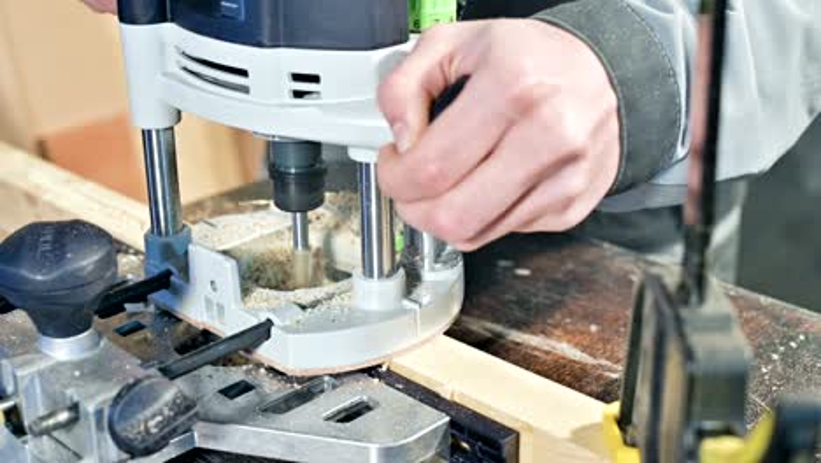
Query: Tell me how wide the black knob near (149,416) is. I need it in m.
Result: 0.036 m.
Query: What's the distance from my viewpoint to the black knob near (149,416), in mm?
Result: 722 mm.
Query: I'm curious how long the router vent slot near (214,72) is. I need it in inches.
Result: 1.3 in.
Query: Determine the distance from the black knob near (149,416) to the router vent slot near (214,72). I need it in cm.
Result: 15.6 cm.
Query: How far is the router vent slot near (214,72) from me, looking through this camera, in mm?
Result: 775 mm.
